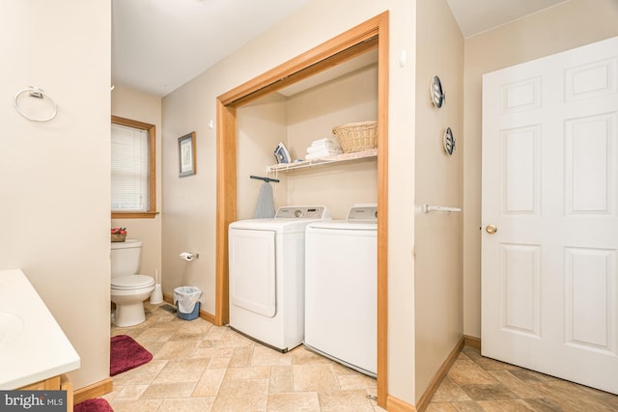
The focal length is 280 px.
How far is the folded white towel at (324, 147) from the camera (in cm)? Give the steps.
Opposite edges: (307, 148), (340, 148)
Actual span ≈ 28.2 cm
Span in the image = 340 - 307 = 33 px
Depth = focal length * actual span / span in the image = 280 * 28.2 / 33 = 239.3 cm
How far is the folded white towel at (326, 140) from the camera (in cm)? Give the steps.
Opposite edges: (310, 144), (339, 144)
Actual span ≈ 24.8 cm
Span in the image = 339 - 310 = 29 px
Depth = focal length * actual span / span in the image = 280 * 24.8 / 29 = 239.4 cm
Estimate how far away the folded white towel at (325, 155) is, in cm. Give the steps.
Opposite edges: (305, 157), (341, 151)
Actual span ≈ 31.5 cm
Span in the image = sqrt((341 - 305)^2 + (157 - 151)^2) = 36 px
Depth = focal length * actual span / span in the image = 280 * 31.5 / 36 = 245.0 cm
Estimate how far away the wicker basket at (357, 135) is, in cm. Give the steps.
Opposite edges: (332, 132), (377, 125)
Actual span ≈ 34.7 cm
Span in the image = sqrt((377 - 332)^2 + (132 - 125)^2) = 46 px
Depth = focal length * actual span / span in the image = 280 * 34.7 / 46 = 211.2 cm
